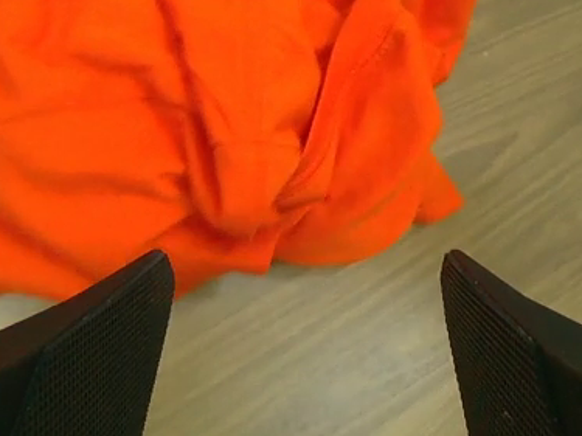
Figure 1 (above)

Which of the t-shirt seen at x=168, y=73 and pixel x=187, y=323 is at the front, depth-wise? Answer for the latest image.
t-shirt seen at x=168, y=73
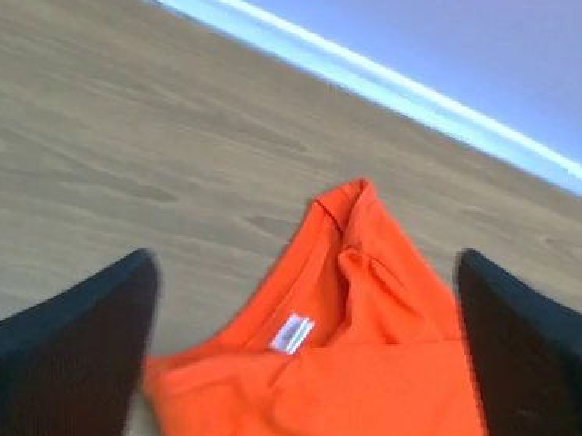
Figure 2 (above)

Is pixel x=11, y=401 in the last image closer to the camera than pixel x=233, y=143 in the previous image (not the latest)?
yes
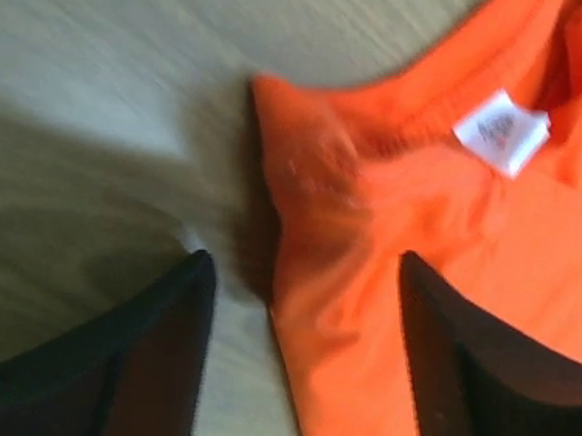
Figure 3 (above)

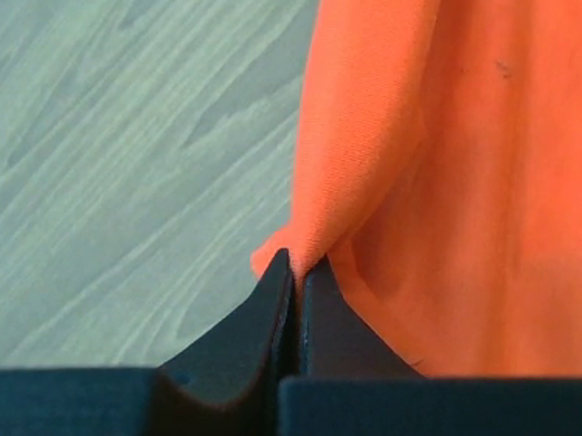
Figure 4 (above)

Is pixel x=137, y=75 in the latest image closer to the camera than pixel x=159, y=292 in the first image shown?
no
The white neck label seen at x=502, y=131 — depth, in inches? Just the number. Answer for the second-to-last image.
7.9
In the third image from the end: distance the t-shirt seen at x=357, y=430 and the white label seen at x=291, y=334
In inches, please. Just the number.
2.9
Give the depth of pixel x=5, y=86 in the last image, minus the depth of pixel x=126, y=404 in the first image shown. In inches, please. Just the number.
11.3
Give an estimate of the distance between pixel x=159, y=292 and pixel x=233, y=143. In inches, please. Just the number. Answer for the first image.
3.9
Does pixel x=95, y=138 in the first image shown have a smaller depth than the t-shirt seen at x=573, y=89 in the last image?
no
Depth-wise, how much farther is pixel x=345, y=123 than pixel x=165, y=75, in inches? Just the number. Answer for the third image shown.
1.4
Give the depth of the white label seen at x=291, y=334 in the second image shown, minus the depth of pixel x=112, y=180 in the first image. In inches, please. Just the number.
6.5
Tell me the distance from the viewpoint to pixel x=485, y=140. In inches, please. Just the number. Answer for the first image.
14.1
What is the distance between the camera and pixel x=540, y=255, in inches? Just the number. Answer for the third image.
10.7
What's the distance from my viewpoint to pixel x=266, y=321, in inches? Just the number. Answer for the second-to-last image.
6.9
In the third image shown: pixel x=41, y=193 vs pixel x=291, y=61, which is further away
pixel x=291, y=61
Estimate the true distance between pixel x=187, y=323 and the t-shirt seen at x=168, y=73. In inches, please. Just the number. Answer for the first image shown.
4.6
